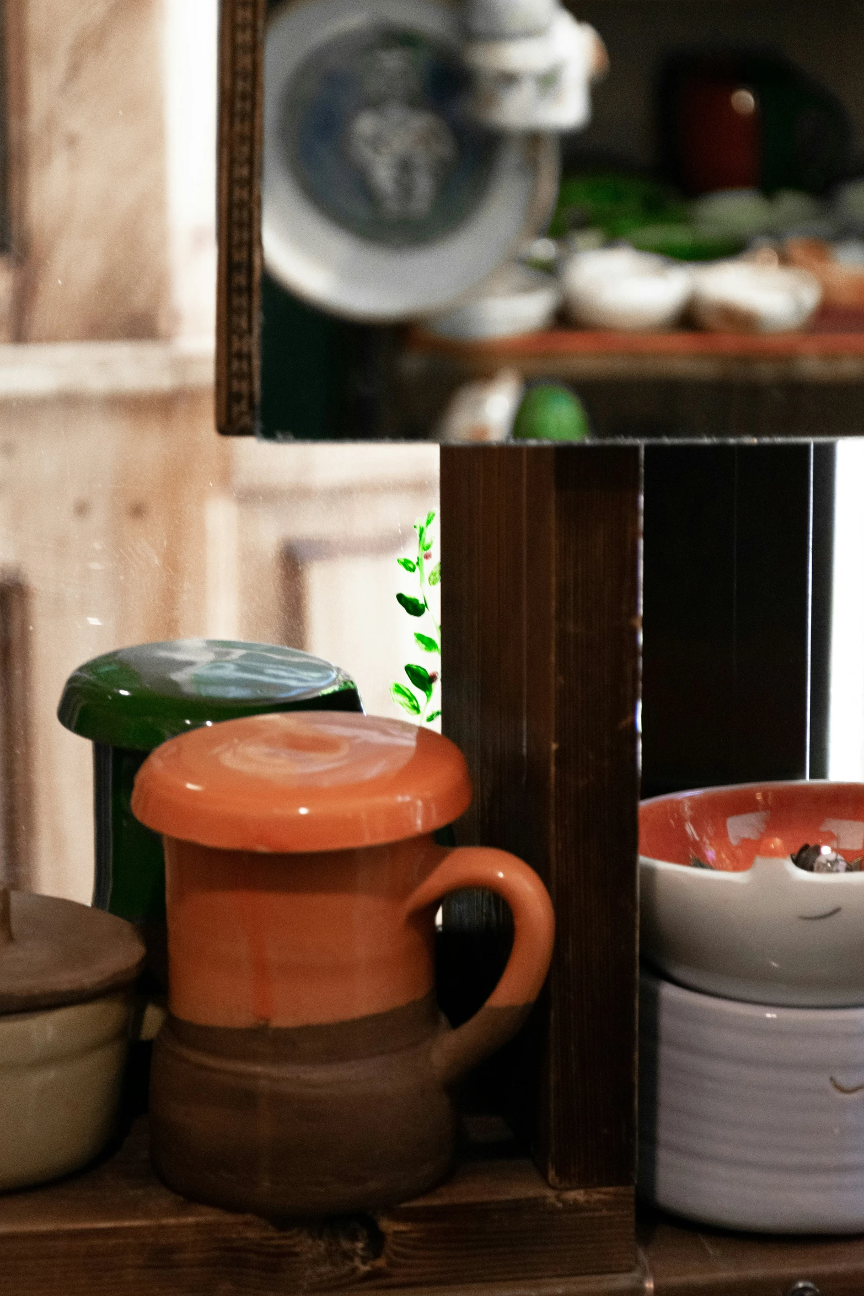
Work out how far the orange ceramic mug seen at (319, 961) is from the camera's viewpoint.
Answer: 24.5 inches.
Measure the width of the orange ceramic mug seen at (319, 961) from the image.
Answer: 4.1 inches.
